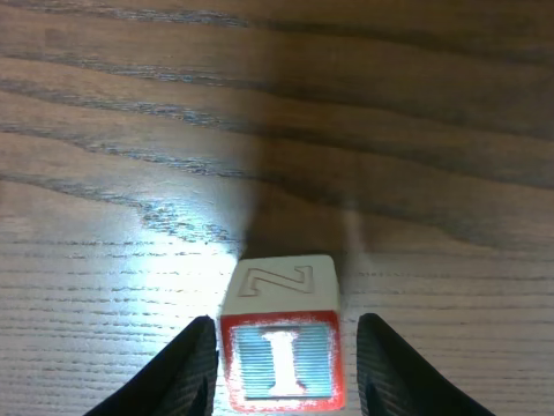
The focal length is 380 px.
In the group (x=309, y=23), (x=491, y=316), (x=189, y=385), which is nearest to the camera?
(x=189, y=385)

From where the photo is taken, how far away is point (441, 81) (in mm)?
101

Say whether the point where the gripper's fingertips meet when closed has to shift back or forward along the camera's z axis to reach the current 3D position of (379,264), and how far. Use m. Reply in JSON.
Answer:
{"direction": "forward", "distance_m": 0.022}

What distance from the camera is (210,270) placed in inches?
4.70

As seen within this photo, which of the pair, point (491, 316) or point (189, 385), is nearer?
point (189, 385)

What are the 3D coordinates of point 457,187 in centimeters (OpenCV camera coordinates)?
(5.3, -0.6, 10.9)

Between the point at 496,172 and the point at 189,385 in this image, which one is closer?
the point at 189,385

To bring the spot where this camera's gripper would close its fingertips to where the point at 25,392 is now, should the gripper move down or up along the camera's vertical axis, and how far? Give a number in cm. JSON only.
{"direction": "down", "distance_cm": 3.3}

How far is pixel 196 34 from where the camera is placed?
0.325 ft

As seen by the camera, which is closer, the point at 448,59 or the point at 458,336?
the point at 448,59

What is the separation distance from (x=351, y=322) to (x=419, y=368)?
0.06m

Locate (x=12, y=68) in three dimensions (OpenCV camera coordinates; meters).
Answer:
(-0.073, -0.038, 0.103)

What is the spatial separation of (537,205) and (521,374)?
0.06 m

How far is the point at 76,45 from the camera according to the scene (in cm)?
10.1

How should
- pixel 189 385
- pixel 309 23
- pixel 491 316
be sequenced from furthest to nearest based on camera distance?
pixel 491 316
pixel 309 23
pixel 189 385

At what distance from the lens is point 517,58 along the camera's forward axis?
98 mm

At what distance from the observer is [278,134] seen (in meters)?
0.11

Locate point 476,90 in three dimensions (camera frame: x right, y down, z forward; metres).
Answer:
(0.054, -0.032, 0.101)

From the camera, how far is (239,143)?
4.22 inches

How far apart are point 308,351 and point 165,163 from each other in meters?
0.07

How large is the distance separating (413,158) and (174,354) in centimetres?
8.0

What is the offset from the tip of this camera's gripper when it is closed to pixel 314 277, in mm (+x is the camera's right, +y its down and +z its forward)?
(9, -16, 5)

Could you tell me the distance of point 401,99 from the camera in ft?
0.34

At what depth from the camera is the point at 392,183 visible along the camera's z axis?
0.358 feet

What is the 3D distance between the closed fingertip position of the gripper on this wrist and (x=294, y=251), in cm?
3.0

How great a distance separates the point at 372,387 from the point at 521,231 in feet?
0.23
